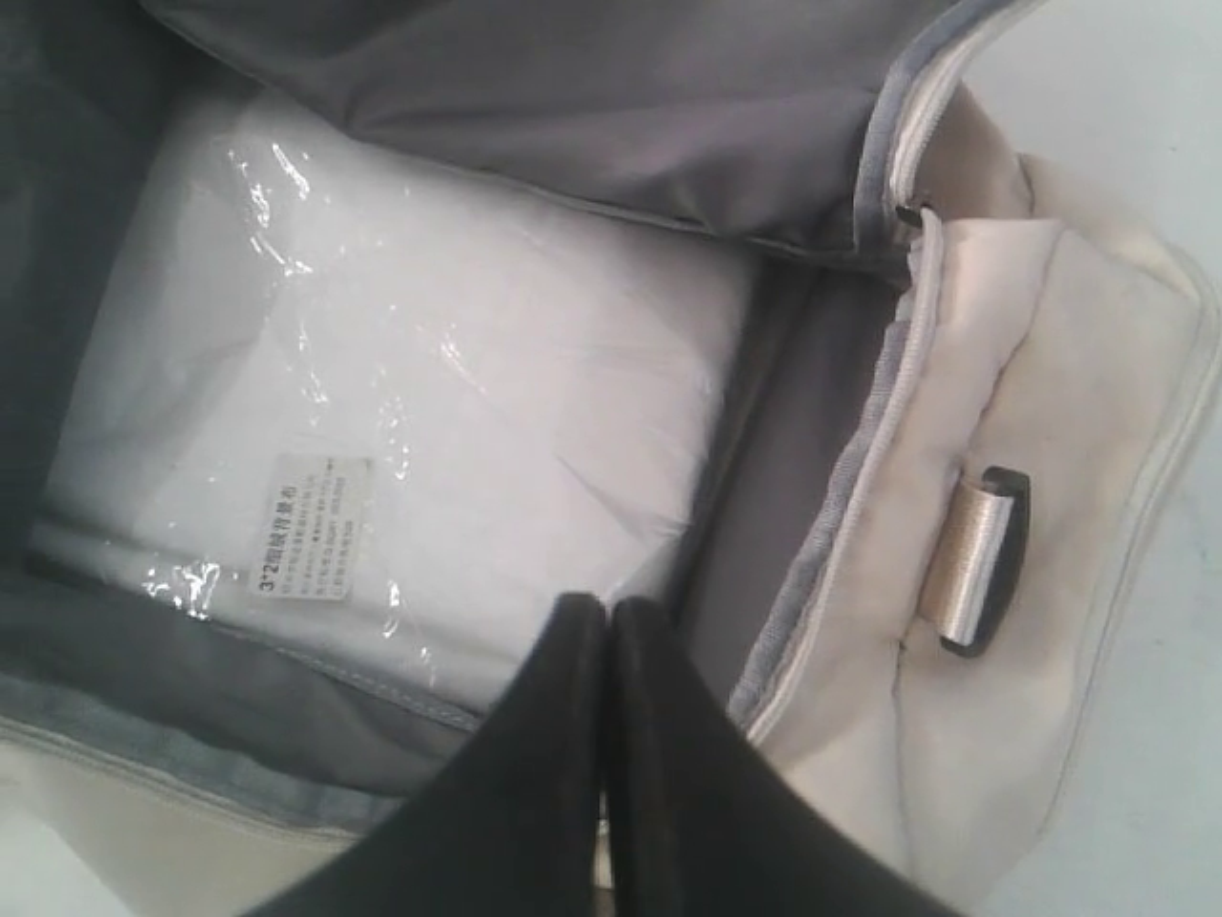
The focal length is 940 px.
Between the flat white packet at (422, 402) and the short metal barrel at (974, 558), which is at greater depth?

Comparing the flat white packet at (422, 402) with the short metal barrel at (974, 558), the object at greater depth is the flat white packet.

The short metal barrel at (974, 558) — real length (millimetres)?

The object referred to as the short metal barrel at (974, 558) is roughly 47 mm long.

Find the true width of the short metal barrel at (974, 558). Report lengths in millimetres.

The short metal barrel at (974, 558) is roughly 24 mm across.

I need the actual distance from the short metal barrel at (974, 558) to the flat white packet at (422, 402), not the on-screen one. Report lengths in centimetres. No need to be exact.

The distance from the short metal barrel at (974, 558) to the flat white packet at (422, 402) is 18 cm.

